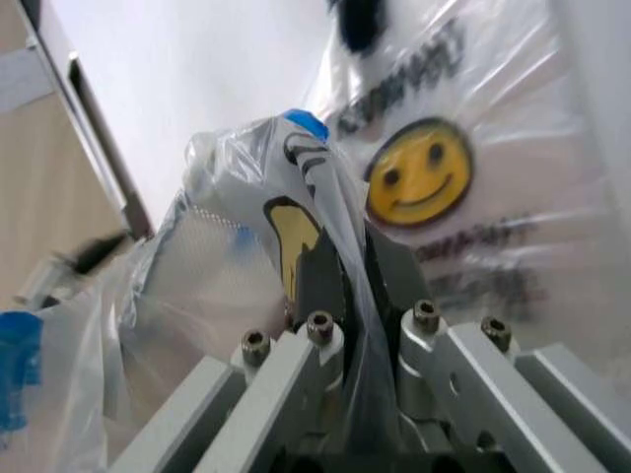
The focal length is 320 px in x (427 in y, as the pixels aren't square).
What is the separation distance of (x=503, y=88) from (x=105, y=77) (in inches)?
35.01

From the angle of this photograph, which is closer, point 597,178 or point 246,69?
point 597,178

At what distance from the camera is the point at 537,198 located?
0.287 metres

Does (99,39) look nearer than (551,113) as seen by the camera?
No

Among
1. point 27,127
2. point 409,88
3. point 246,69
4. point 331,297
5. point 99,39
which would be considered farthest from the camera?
point 27,127

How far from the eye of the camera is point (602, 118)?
0.821 ft

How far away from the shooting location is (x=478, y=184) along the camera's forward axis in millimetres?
324

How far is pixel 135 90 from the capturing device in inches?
29.14

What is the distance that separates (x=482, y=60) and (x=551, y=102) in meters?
0.062

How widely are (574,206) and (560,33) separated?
10.5cm

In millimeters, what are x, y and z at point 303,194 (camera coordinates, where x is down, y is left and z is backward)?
(-15, 4, -140)

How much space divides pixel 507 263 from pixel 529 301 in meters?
0.033

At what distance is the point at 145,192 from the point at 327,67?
0.693 meters

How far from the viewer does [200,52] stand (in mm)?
564

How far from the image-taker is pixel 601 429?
0.061 meters

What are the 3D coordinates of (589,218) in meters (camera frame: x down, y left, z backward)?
(-0.013, -0.230, -0.264)

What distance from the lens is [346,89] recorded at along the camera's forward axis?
37.9 centimetres

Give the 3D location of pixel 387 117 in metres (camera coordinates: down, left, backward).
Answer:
(-0.104, -0.086, -0.368)

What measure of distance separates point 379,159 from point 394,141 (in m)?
0.024

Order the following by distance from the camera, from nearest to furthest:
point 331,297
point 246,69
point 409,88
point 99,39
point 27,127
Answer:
1. point 331,297
2. point 409,88
3. point 246,69
4. point 99,39
5. point 27,127

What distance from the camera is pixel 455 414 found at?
8.0 centimetres

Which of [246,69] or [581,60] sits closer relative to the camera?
[581,60]

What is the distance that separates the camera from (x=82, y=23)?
0.782 meters
